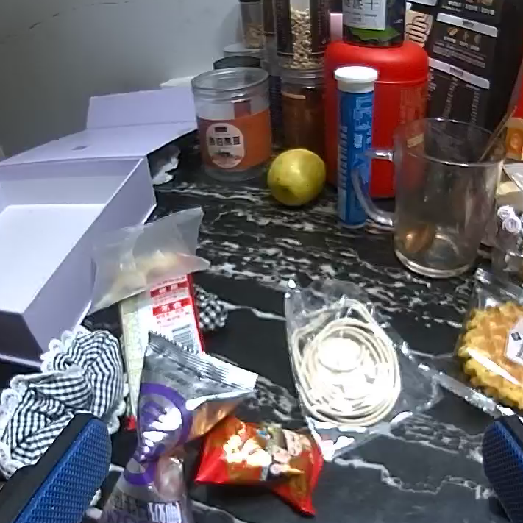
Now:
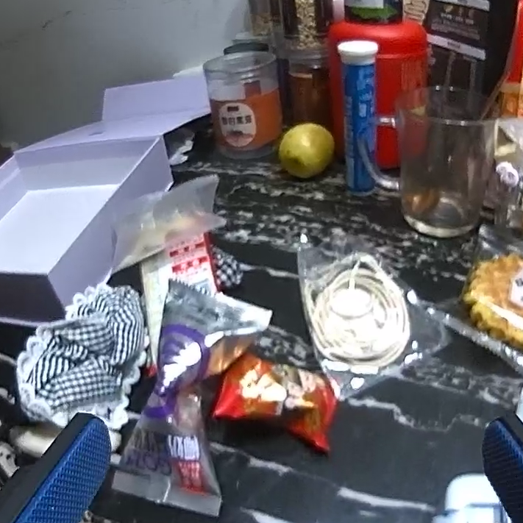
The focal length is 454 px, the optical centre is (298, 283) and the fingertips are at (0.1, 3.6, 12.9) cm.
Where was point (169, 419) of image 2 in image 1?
[150, 486]
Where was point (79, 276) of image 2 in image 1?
[56, 312]
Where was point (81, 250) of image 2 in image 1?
[59, 283]
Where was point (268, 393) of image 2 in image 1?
[252, 459]
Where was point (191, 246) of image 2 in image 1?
[173, 285]
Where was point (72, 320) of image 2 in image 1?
[48, 373]
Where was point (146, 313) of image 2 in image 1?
[125, 359]
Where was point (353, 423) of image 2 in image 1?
[339, 484]
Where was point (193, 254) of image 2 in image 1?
[175, 295]
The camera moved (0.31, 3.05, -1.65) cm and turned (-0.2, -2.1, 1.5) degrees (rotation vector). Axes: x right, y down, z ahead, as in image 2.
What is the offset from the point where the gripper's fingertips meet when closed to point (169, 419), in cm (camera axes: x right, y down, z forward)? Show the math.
Match in image 1: (150, 486)
Lens distortion: too large to triangulate
Depth ≈ 21.4 cm
Right of the camera ≈ -6.5 cm
Down from the camera ≈ 6.8 cm
Offset = (right, down, depth) − fingertips = (-6.5, 6.8, 21.4) − (0.1, 3.6, 12.9) = (-6.6, 3.2, 8.5) cm
Between the fingers? no
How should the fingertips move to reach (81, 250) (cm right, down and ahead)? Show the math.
Match in image 1: (59, 283)
Lens distortion: too large to triangulate
Depth ≈ 32.6 cm
Right of the camera ≈ -17.0 cm
Down from the camera ≈ -2.6 cm
Offset = (right, down, depth) − fingertips = (-17.0, -2.6, 32.6) − (0.1, 3.6, 12.9) = (-17.1, -6.2, 19.7) cm
Between the fingers? no
